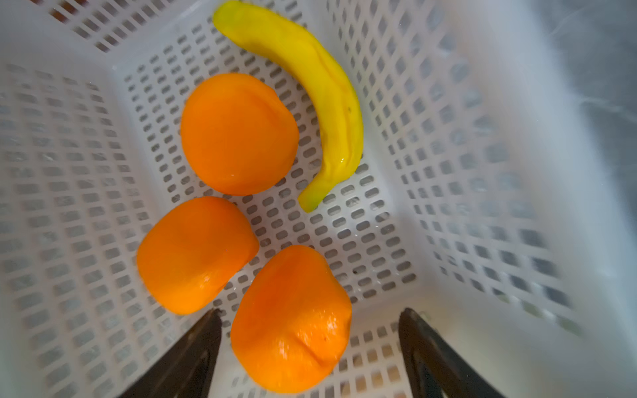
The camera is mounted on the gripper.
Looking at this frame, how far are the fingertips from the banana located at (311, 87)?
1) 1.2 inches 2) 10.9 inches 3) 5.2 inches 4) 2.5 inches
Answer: 3)
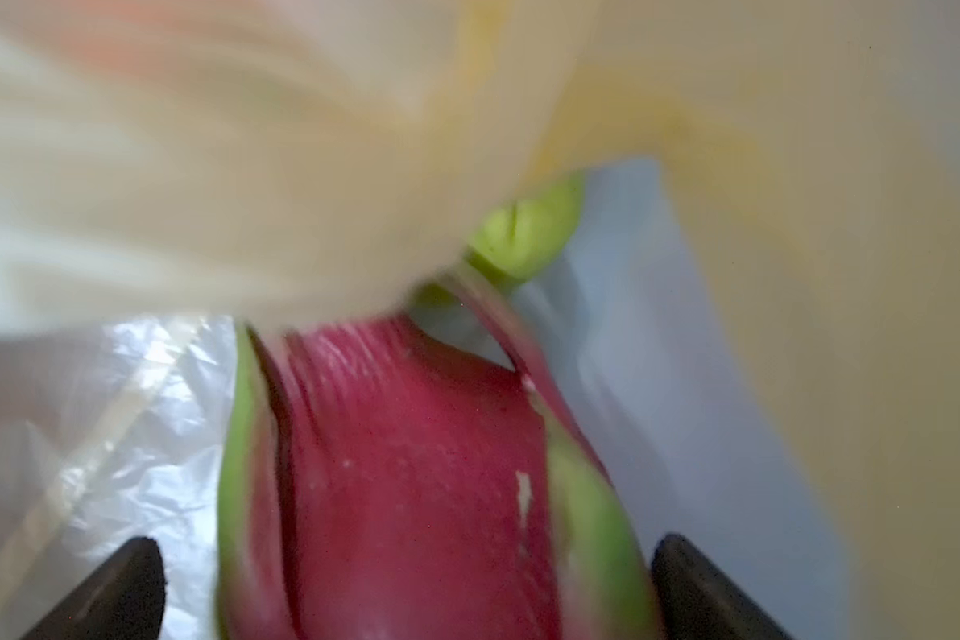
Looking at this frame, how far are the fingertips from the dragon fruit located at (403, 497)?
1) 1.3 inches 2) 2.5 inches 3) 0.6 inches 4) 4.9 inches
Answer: 3)
